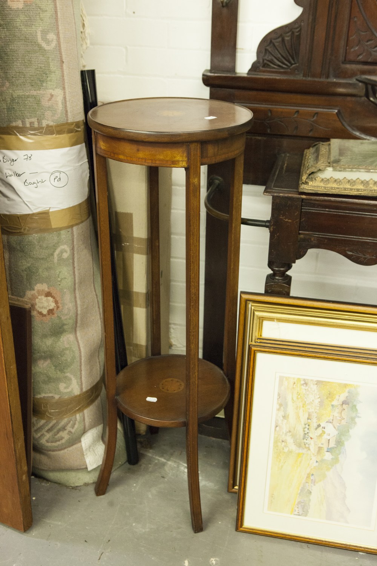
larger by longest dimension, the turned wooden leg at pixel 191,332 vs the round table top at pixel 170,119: turned wooden leg
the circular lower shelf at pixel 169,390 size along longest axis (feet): 0.9
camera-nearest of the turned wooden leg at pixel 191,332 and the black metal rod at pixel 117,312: turned wooden leg
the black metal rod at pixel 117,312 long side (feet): 3.2
